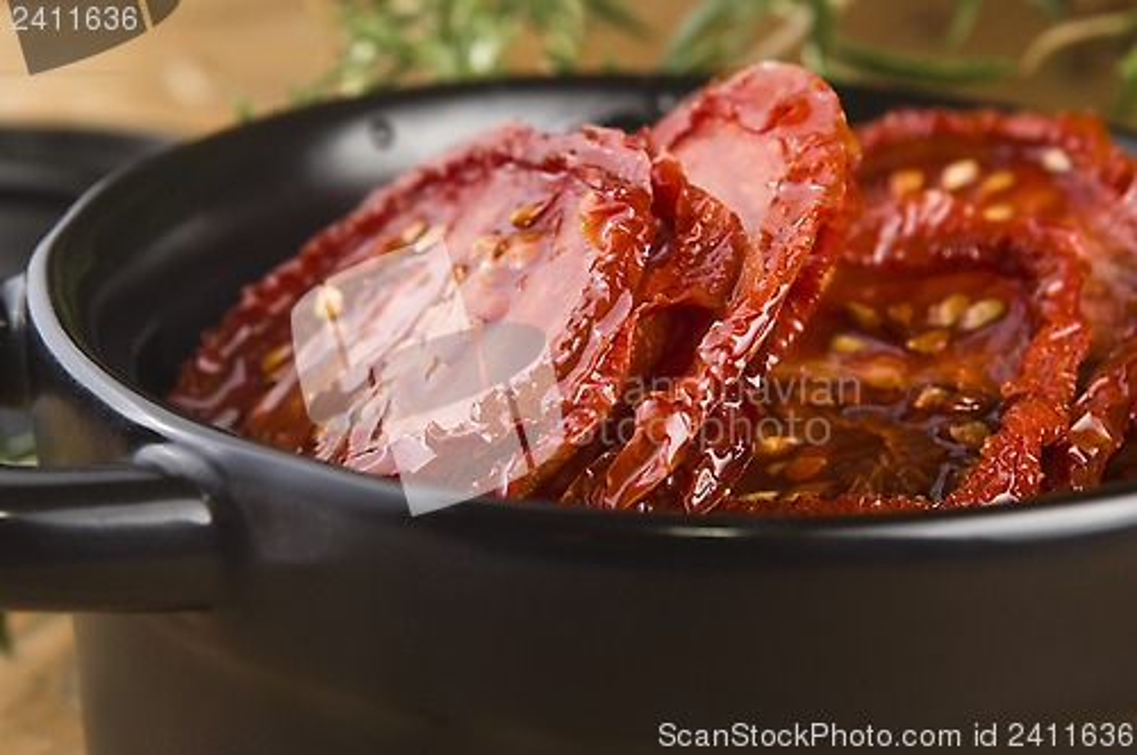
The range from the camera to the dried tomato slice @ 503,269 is 232 millimetres.
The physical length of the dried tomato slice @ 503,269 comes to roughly 45 millimetres.
